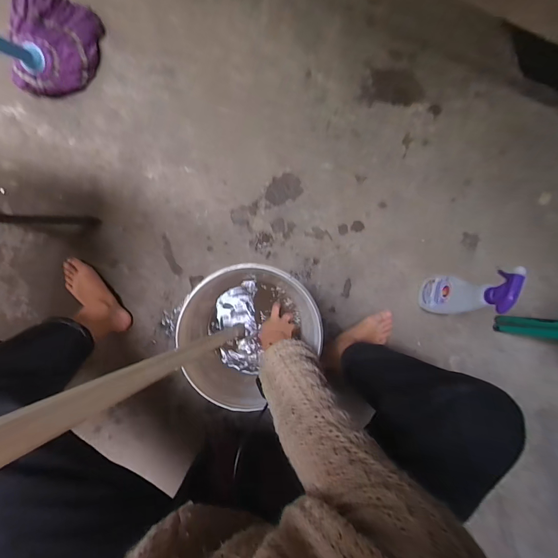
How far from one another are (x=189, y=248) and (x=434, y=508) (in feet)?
2.392

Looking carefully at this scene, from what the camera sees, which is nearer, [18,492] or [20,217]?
[18,492]

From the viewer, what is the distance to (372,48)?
0.845m

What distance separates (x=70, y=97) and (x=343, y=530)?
41.73 inches

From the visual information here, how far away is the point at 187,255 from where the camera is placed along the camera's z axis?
2.688 feet

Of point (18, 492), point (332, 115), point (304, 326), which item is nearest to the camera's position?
point (18, 492)

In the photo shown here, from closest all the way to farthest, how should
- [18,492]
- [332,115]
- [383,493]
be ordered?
[383,493]
[18,492]
[332,115]

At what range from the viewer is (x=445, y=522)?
0.736 ft

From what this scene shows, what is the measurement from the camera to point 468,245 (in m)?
0.828

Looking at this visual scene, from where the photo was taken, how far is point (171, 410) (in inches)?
31.44

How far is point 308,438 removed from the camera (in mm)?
343

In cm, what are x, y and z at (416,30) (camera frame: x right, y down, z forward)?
(36.1, -65.0, 83.2)

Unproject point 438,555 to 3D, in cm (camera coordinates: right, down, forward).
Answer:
(10.2, 17.6, 19.8)

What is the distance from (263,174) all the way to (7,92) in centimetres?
69.2

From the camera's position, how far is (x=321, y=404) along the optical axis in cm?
38.1

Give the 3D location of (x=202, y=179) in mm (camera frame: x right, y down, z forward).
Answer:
(-200, -260, 834)

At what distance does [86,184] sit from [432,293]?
2.970 feet

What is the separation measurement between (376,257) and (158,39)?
32.11 inches

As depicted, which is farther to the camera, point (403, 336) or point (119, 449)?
point (403, 336)

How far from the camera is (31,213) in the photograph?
819mm

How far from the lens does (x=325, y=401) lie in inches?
15.31

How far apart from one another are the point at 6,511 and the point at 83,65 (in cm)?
92.9

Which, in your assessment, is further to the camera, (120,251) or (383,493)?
(120,251)
